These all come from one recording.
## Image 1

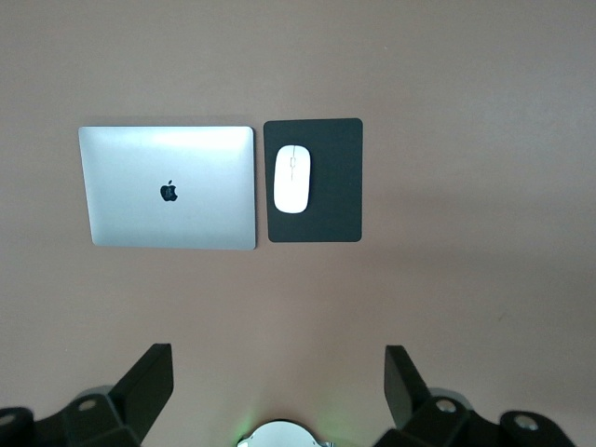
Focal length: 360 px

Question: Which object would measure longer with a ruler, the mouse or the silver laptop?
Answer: silver laptop

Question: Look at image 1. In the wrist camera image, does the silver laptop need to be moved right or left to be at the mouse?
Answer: right

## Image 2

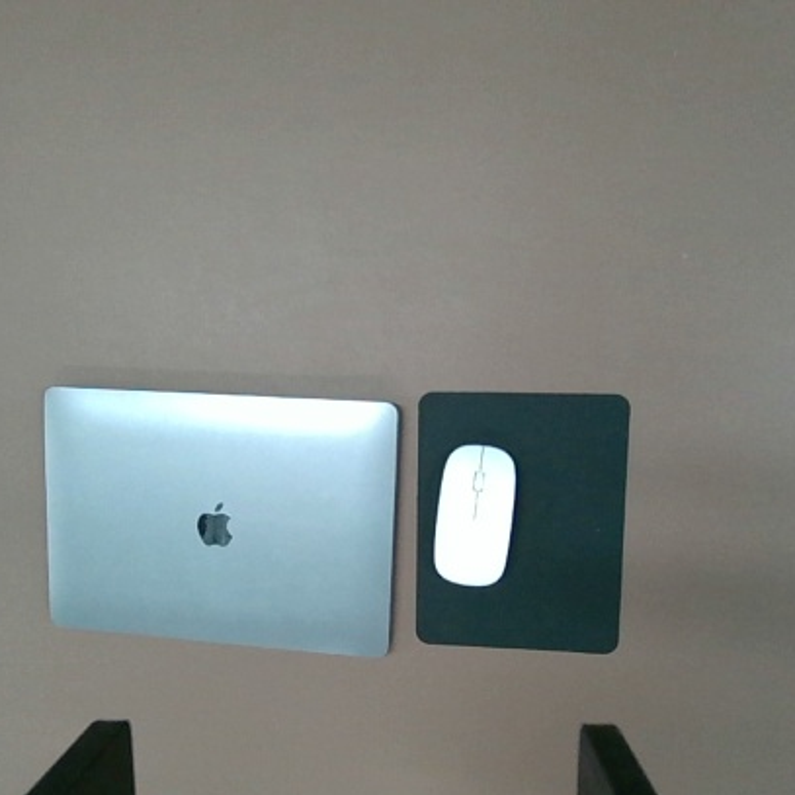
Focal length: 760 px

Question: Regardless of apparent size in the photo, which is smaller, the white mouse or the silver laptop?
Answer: white mouse

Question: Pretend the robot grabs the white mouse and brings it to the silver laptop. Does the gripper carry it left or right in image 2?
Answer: left

